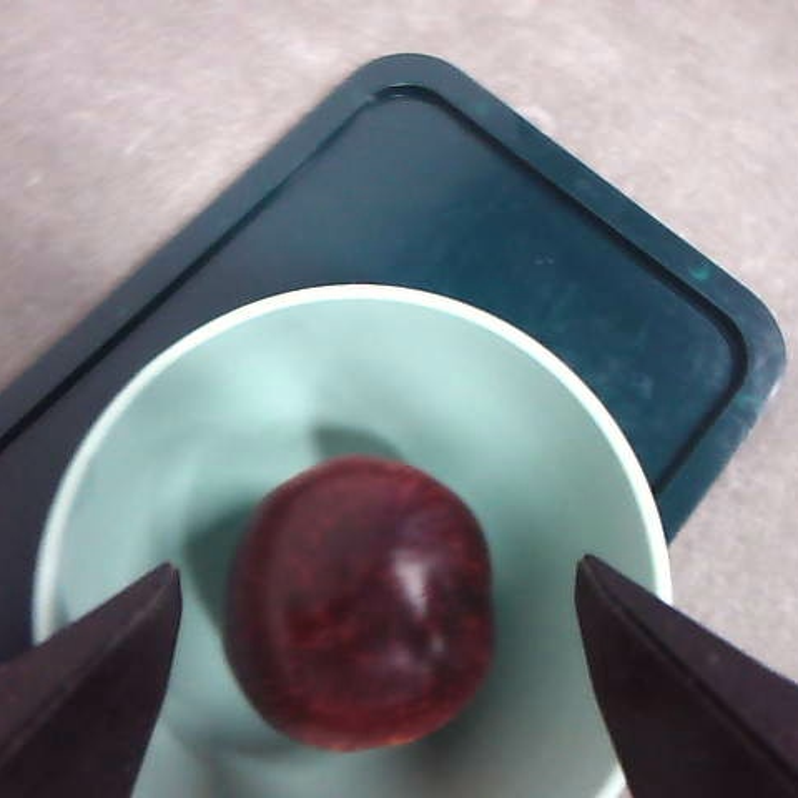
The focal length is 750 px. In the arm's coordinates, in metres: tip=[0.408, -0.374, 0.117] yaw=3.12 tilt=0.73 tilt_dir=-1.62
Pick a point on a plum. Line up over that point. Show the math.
Plum: pixel (361, 602)
Where the gripper would land: (383, 602)
Offset right in the picture: about -0.005 m
Offset up in the picture: about 0.000 m
Picture right, in the arm's axes = (cos(yaw), sin(yaw)) = (cos(3.12), sin(3.12)) = (-1.000, 0.022)
Picture up, in the arm's axes = (-sin(yaw), cos(yaw)) = (-0.022, -1.000)
Move = offset right * picture right + offset up * picture up = -0.005 * (-1.000, 0.022) + 0.000 * (-0.022, -1.000) = (0.005, 0.000) m
Target = tip + move = (0.408, -0.374) + (0.005, 0.000) = (0.413, -0.374) m
Length of the move = sqrt(0.005^2 + 0.000^2) = 0.005 m
Lined up before moving (within 0.02 m)? 0.005 < 0.02, so yes
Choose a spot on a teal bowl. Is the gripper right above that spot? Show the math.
Teal bowl: pixel (195, 418)
Where the gripper would land: (383, 602)
Offset right in the picture: about -0.044 m
Offset up in the picture: about 0.042 m
Picture right, in the arm's axes = (cos(yaw), sin(yaw)) = (cos(3.12), sin(3.12)) = (-1.000, 0.022)
Picture up, in the arm's axes = (-sin(yaw), cos(yaw)) = (-0.022, -1.000)
Move = offset right * picture right + offset up * picture up = -0.044 * (-1.000, 0.022) + 0.042 * (-0.022, -1.000) = (0.043, -0.043) m
Target = tip + move = (0.408, -0.374) + (0.043, -0.043) = (0.451, -0.417) m
Length of the move = sqrt(0.043^2 + (-0.043)^2) = 0.061 m
Lined up (within 0.02 m)? 0.061 >= 0.02, so no
